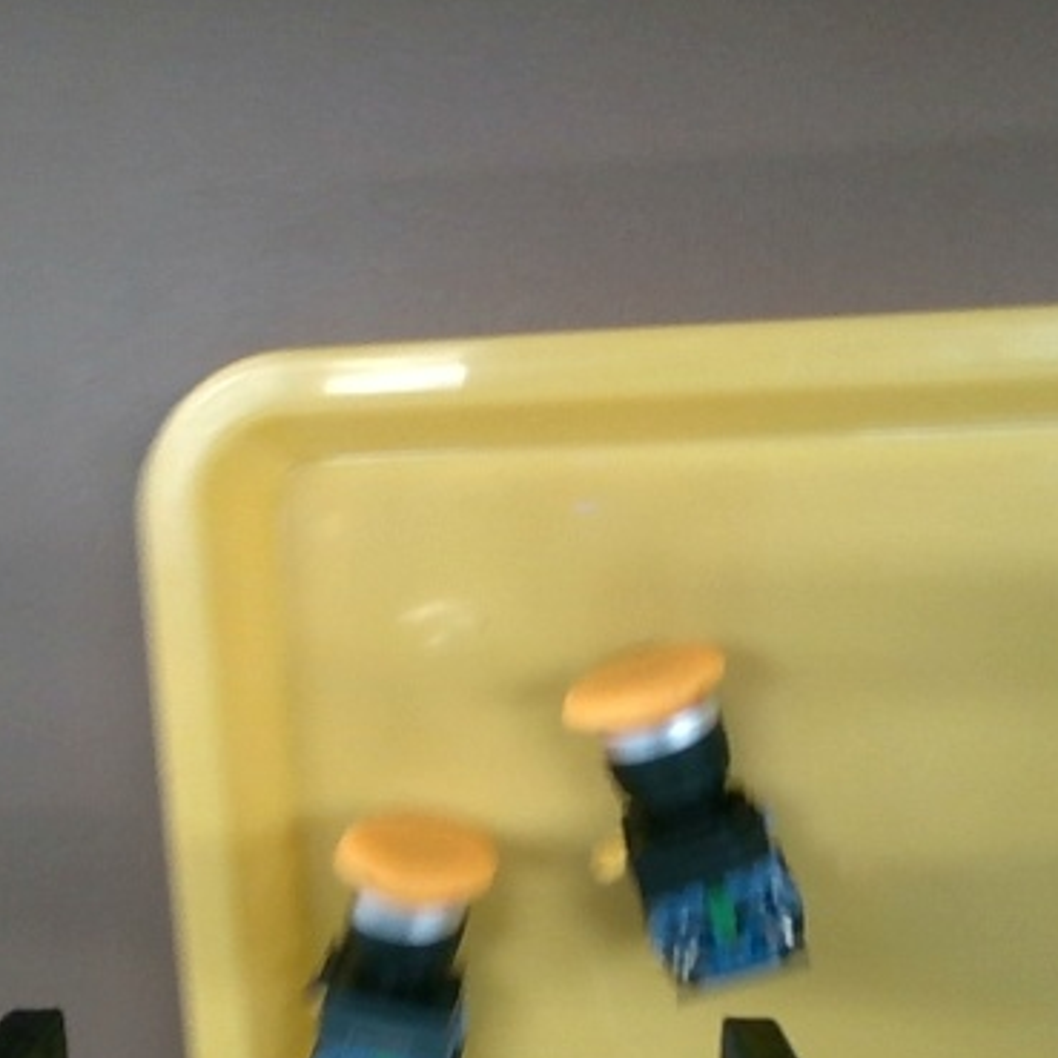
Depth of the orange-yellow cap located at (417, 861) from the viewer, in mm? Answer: 272 mm
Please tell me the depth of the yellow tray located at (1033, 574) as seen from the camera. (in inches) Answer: 10.5 in
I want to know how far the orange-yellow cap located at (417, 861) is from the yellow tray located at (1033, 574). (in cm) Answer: 16.5 cm
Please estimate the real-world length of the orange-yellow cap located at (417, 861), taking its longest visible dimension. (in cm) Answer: 3.9 cm
